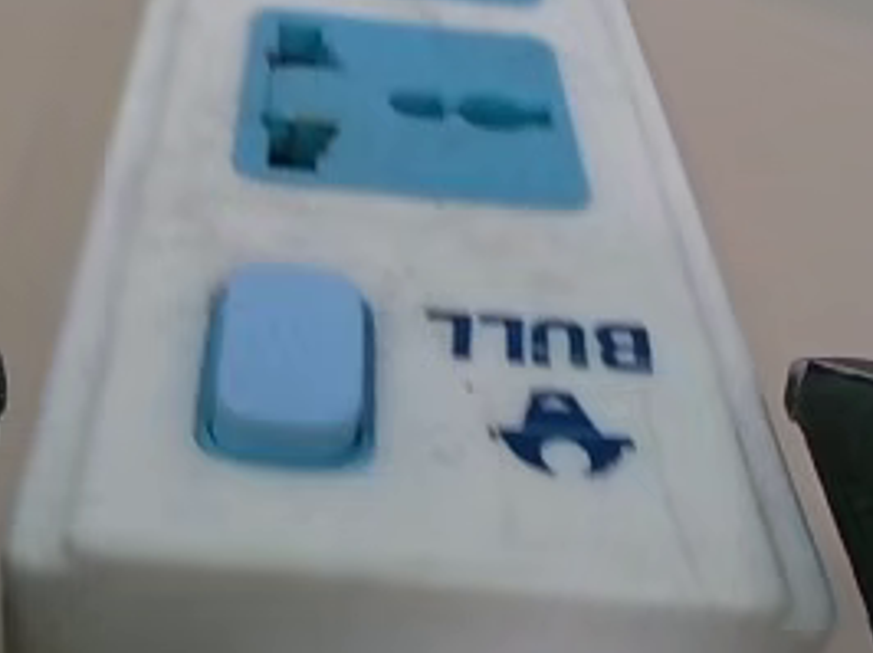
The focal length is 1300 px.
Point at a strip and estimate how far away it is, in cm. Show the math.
Location: (415, 362)
Edges: (78, 269), (779, 455)
Span in the image = sqrt((779 - 78)^2 + (455 - 269)^2) = 725 px
Real span ≈ 5.8 cm
Depth = focal length * real span / span in the image = 1300 * 5.8 / 725 = 10.4 cm
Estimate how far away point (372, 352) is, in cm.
10.1
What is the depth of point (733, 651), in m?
0.091
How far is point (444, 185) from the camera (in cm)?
12.2
